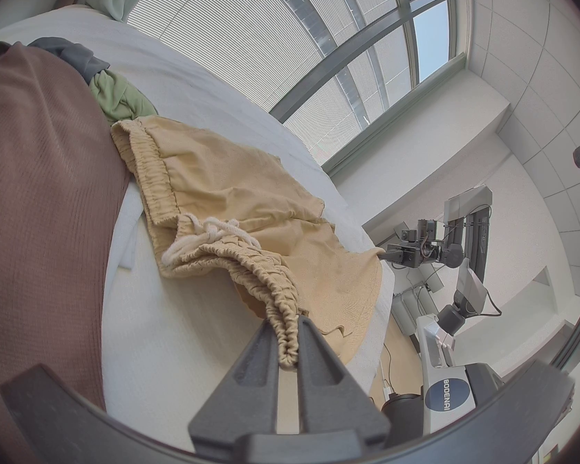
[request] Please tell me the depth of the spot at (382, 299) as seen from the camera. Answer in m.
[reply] 0.591 m
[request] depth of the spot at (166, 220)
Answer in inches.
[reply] 5.7 in
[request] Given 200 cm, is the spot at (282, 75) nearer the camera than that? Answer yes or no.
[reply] yes
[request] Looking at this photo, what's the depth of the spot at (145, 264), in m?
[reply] 0.120 m
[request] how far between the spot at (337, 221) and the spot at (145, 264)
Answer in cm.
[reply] 63.3 cm
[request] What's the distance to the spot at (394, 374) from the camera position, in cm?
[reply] 127.2 cm
